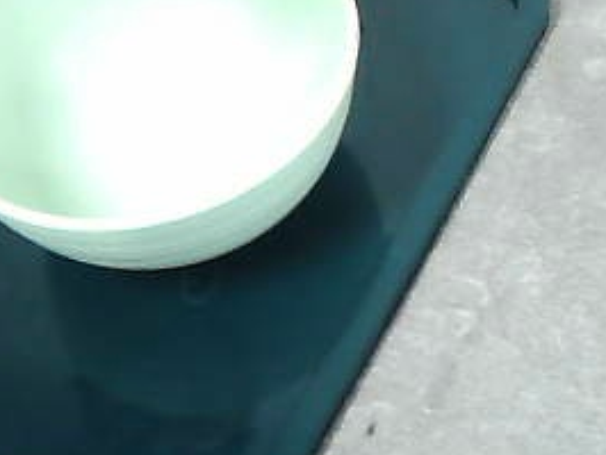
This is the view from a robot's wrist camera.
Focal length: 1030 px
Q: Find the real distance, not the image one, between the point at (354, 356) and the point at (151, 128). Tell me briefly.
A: My estimate is 0.116 meters.
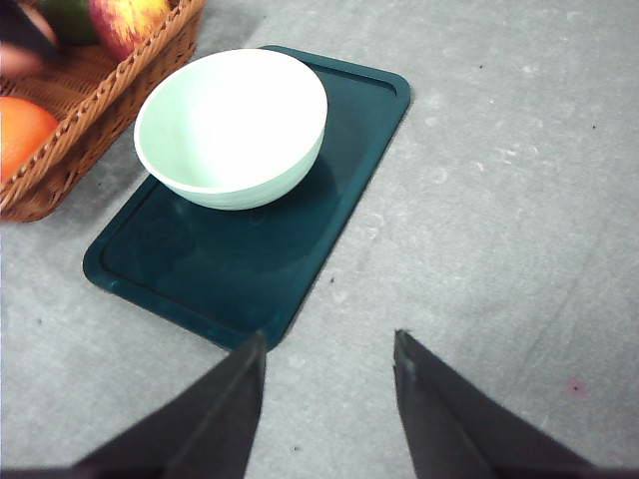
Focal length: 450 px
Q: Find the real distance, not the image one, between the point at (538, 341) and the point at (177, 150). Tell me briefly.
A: My estimate is 0.280 meters.
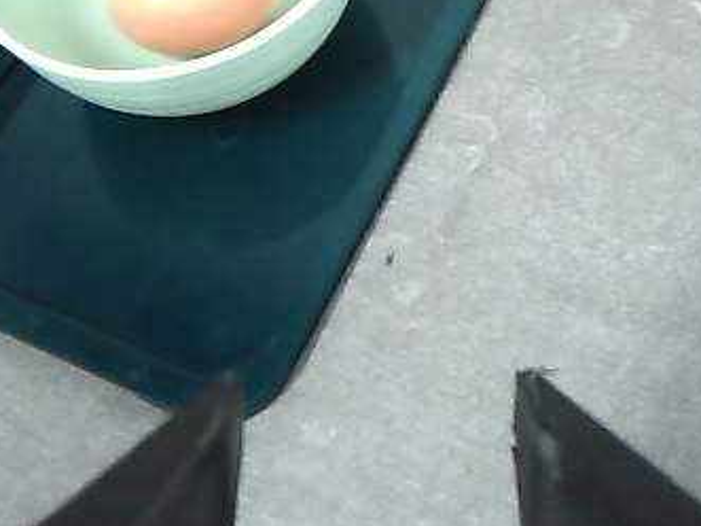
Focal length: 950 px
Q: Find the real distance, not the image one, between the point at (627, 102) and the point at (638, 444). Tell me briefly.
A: My estimate is 0.116 meters.
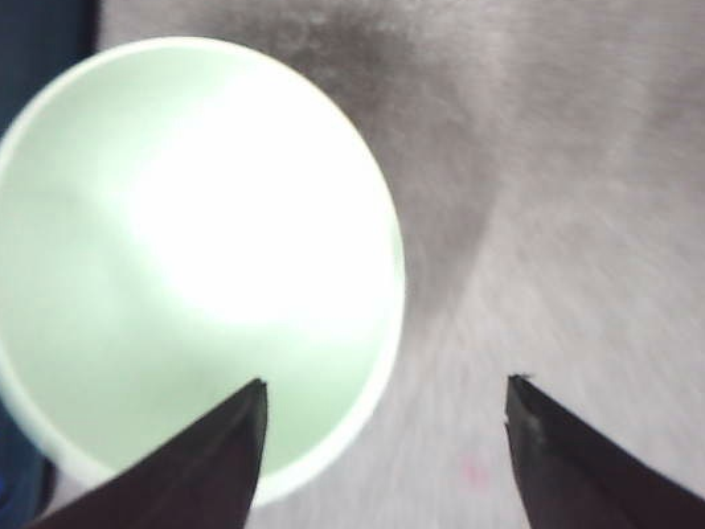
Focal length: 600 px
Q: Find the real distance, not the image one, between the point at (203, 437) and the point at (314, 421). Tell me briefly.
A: My estimate is 0.092 meters.
